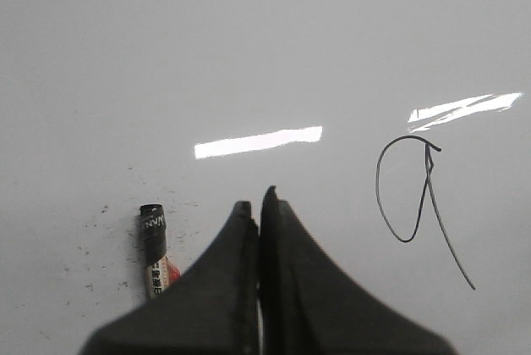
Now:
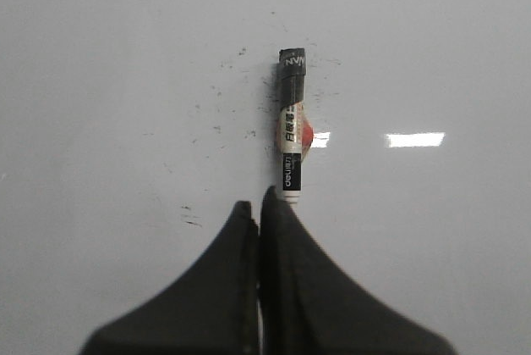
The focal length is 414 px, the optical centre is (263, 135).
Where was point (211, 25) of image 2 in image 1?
[71, 189]
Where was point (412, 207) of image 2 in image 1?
hidden
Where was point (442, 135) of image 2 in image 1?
hidden
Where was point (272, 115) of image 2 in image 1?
[141, 264]
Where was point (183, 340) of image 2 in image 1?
on the gripper
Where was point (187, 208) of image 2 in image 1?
out of view
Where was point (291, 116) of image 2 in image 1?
[157, 272]
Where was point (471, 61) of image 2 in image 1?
[302, 187]
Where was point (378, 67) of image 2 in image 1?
[230, 203]
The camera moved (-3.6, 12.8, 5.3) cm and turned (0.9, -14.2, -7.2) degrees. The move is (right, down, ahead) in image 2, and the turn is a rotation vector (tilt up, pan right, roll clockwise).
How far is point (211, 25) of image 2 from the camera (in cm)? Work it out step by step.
Same point in image 1: (71, 189)
Lens distortion: small
Corrected for the turn = (71, 189) rotated by (-0.9, 14.2, 7.2) degrees = (179, 175)
Disparity in y = 175 − 25 = 150 px
Pixels from centre = 175 − 135 = 40 px
Depth = (focal length × move down − pixels from centre × move ahead) ÷ disparity = (414 × 12.8 − 40 × 5.3) ÷ 150 = (5299.2 − 212) ÷ 150 = 5087.2 ÷ 150 = 33.9 cm
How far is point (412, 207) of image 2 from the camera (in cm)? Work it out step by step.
Same point in image 1: hidden, so can't triangulate
Depth ≈ 32.8 cm
